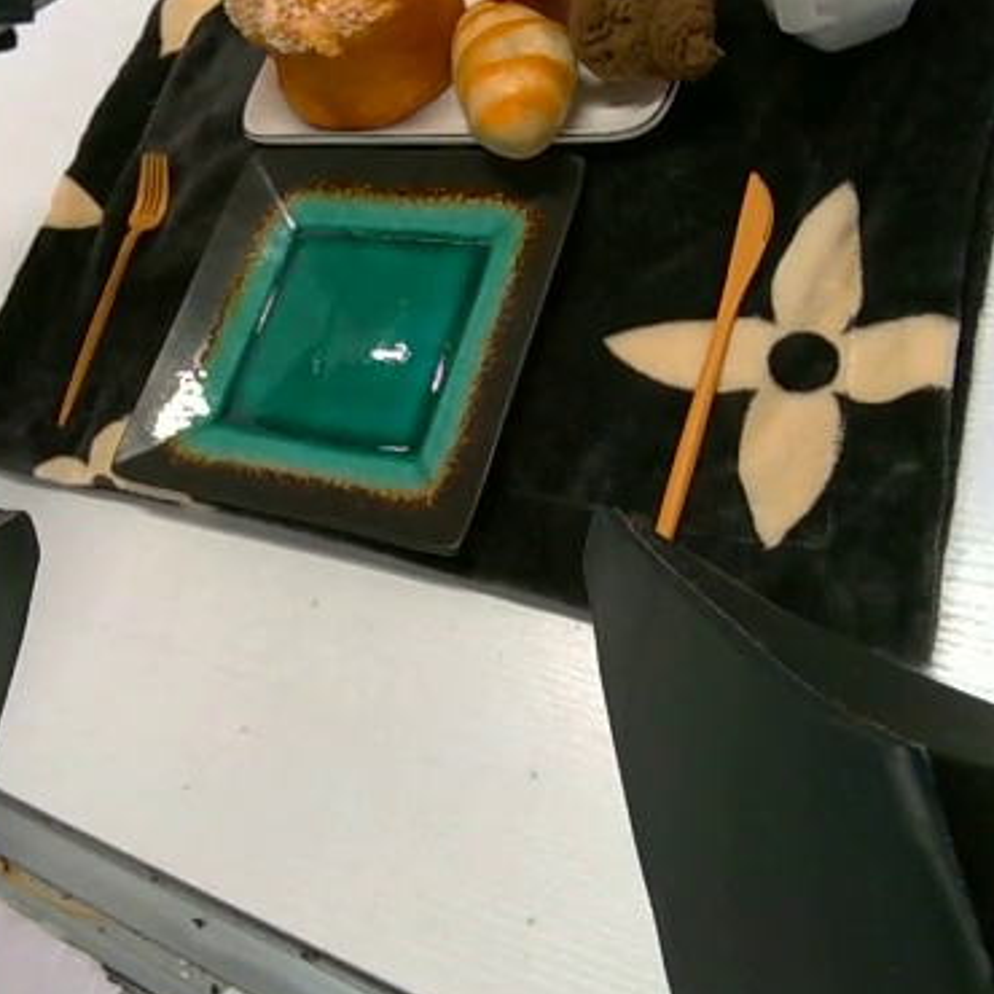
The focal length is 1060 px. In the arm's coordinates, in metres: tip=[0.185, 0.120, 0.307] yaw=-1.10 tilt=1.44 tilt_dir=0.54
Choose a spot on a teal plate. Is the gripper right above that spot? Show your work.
Teal plate: at (337, 369)
Going straight down, the gripper lands at: (701, 838)
Gap right in the image ≈ -0.139 m
Gap up in the image ≈ 0.229 m
Image right, in the arm's axes = (cos(yaw), sin(yaw)) = (cos(-1.10), sin(-1.10)) = (0.454, -0.891)
Image up, in the arm's axes = (-sin(yaw), cos(yaw)) = (0.891, 0.454)
Move = gap right * image right + gap up * image up = -0.139 * (0.454, -0.891) + 0.229 * (0.891, 0.454) = (0.141, 0.228) m
New position = tip + move = (0.185, 0.120) + (0.141, 0.228) = (0.326, 0.348) m
Distance to move = sqrt(0.141^2 + 0.228^2) = 0.268 m
Lined up (within 0.02 m)? 0.268 >= 0.02, so no
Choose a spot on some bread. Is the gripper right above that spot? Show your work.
Bread: at (517, 73)
Going straight down, the gripper lands at: (701, 838)
Gap right in the image ≈ -0.018 m
Gap up in the image ≈ 0.327 m
Image right, in the arm's axes = (cos(yaw), sin(yaw)) = (cos(-1.10), sin(-1.10)) = (0.454, -0.891)
Image up, in the arm's axes = (-sin(yaw), cos(yaw)) = (0.891, 0.454)
Move = gap right * image right + gap up * image up = -0.018 * (0.454, -0.891) + 0.327 * (0.891, 0.454) = (0.283, 0.164) m
New position = tip + move = (0.185, 0.120) + (0.283, 0.164) = (0.468, 0.284) m
Distance to move = sqrt(0.283^2 + 0.164^2) = 0.327 m
Lined up (within 0.02 m)? 0.327 >= 0.02, so no
